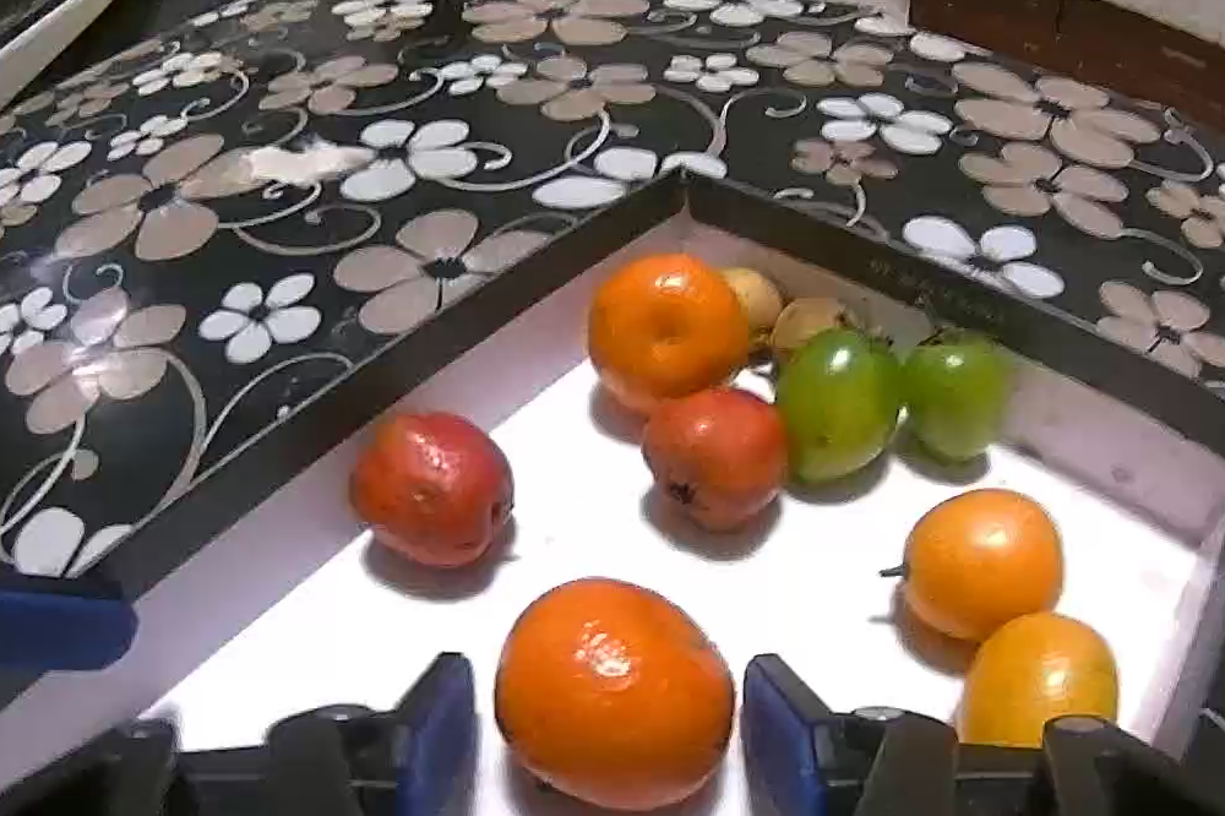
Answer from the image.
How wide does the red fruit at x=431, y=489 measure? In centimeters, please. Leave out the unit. 3.5
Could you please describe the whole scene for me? A shallow, white-bottomed tray with dark edges holds an assortment of round fruits in orange, red, green and yellow tones. It rests on a dark surface patterned with white and beige flowers. Two gripper fingers reach in from the bottom of the view, on either side of an orange fruit.
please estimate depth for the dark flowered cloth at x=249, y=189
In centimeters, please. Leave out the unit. 34.2
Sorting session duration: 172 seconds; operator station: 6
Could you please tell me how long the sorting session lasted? 172 seconds
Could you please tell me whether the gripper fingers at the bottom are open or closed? The gripper fingers are open, with an orange fruit between them.
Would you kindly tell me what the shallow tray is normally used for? It is normally used for holding or carrying small items together.
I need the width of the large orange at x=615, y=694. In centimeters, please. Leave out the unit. 4.0
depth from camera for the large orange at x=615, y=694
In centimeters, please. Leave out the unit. 13.8
